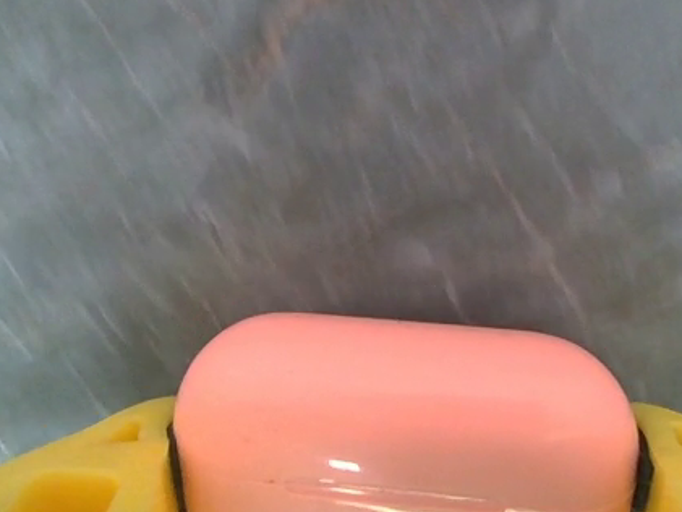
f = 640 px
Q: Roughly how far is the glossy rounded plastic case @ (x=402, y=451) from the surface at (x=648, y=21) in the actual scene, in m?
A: 0.059
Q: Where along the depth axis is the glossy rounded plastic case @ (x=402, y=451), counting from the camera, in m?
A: 0.073
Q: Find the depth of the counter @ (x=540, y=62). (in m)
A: 0.075
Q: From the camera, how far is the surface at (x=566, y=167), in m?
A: 0.080
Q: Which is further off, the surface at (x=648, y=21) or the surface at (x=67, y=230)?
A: surface at (x=67, y=230)
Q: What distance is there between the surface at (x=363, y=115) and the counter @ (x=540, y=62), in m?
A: 0.023
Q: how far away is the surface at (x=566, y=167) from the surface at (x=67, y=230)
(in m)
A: 0.070
